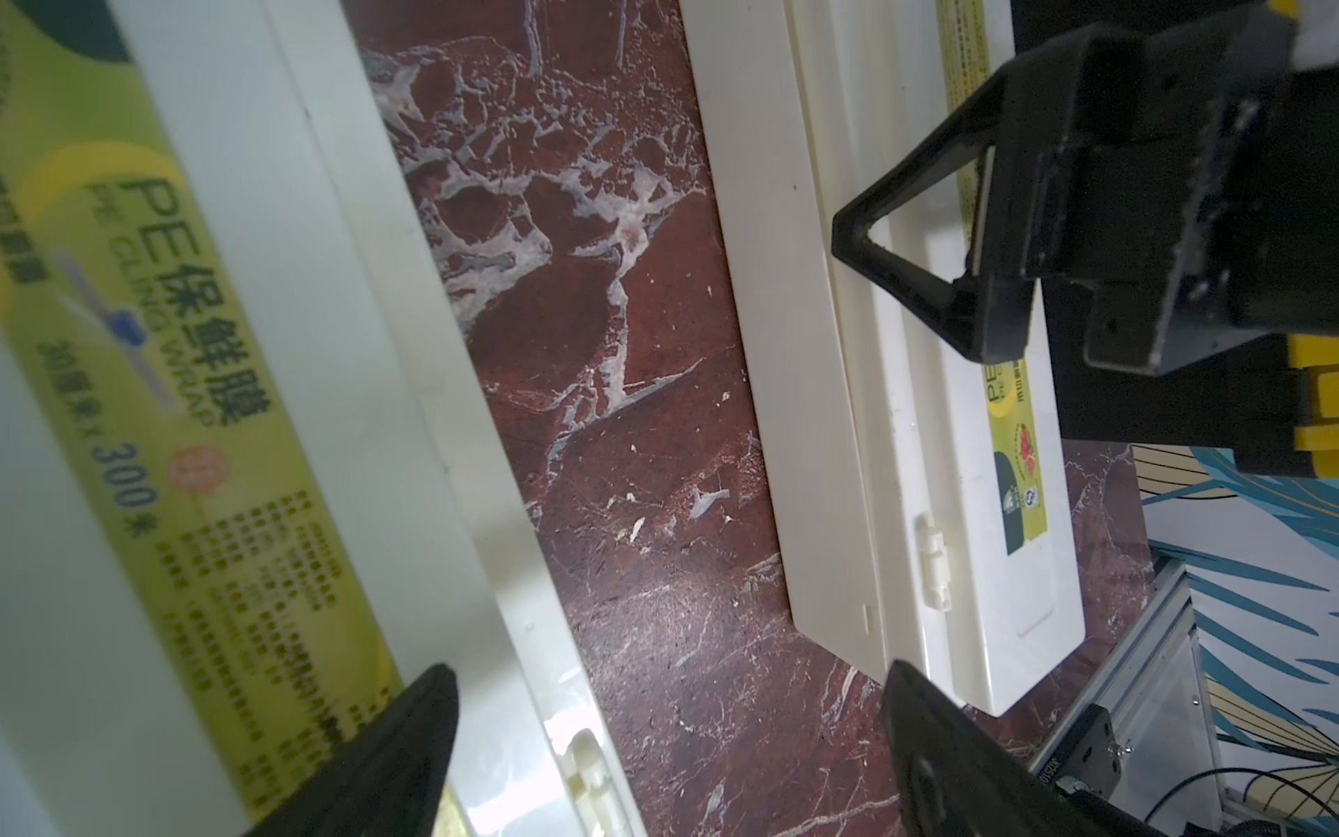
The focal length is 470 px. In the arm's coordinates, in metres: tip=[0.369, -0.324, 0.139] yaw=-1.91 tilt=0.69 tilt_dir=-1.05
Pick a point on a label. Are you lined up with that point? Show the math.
Label: pixel (123, 318)
Going straight down, the gripper lands at: (535, 555)
Offset right in the picture ≈ -0.091 m
Offset up in the picture ≈ 0.066 m
Picture right, in the arm's axes = (cos(yaw), sin(yaw)) = (cos(-1.91), sin(-1.91)) = (-0.333, -0.943)
Picture up, in the arm's axes = (-sin(yaw), cos(yaw)) = (0.943, -0.333)
Move = offset right × picture right + offset up × picture up = -0.091 × (-0.333, -0.943) + 0.066 × (0.943, -0.333) = (0.093, 0.064) m
New position = tip + move = (0.369, -0.324) + (0.093, 0.064) = (0.462, -0.260) m
Length of the move = √(0.093² + 0.064²) = 0.113 m
Lined up (within 0.02 m)? 0.113 ≥ 0.02, so no
